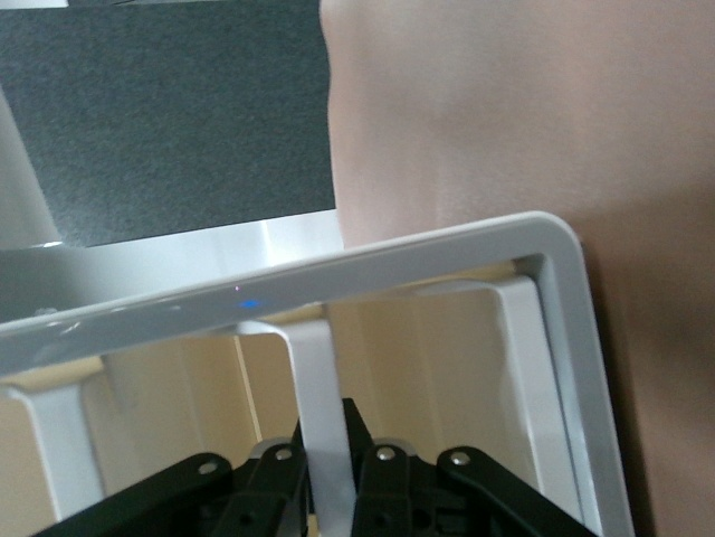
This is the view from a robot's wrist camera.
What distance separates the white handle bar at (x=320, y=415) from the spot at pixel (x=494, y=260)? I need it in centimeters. 6.7 cm
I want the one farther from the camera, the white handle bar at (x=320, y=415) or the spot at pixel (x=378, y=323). the spot at pixel (x=378, y=323)
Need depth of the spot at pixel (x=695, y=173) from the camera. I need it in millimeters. 103 mm
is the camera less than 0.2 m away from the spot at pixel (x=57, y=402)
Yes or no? yes
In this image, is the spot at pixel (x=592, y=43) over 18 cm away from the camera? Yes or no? no
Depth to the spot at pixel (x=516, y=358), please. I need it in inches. 5.4 in
